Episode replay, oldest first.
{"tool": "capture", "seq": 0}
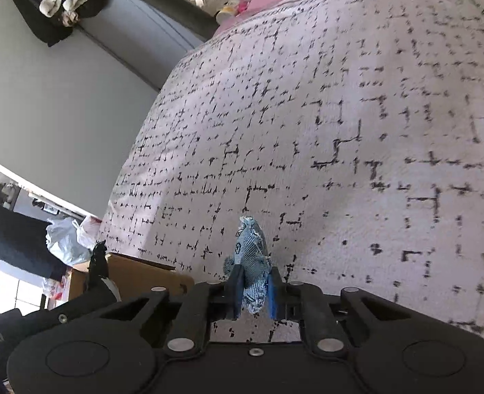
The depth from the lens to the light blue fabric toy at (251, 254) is 131 mm.
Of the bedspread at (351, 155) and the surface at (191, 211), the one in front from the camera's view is the bedspread at (351, 155).
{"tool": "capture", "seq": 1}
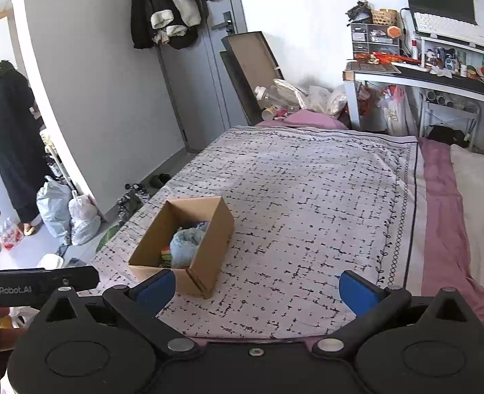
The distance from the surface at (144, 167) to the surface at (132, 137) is 246 mm.
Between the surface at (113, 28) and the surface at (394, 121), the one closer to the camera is the surface at (394, 121).
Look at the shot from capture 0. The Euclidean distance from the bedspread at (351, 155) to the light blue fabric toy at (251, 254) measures 117 mm.
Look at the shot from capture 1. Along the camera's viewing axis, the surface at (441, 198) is 482 mm out.
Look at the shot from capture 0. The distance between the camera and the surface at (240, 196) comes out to 249 mm.
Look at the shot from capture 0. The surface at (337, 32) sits 268 mm from the camera.
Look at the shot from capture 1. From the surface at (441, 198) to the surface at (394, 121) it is 667 mm.
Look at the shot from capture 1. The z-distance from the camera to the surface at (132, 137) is 1672 mm.
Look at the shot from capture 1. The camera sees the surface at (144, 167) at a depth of 1804 mm.
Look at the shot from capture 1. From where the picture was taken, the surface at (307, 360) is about 49 mm away.
